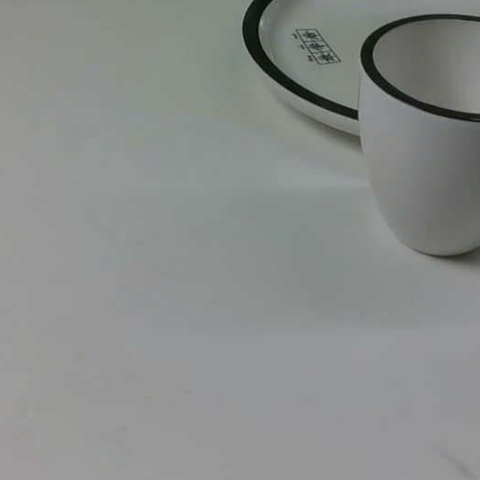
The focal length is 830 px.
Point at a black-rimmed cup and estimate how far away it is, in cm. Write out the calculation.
Position in the image: (471, 84)
Opposite edges: (460, 253), (472, 16)
Apparent size = √((472 − 460)² + (253 − 16)²) = 237 px
True size ≈ 9.1 cm
Depth = focal length × true size ÷ apparent size = 830 × 9.1 ÷ 237 = 31.9 cm
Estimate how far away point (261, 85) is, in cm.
42.1
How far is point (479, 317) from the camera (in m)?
0.300
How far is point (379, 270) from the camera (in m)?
0.316
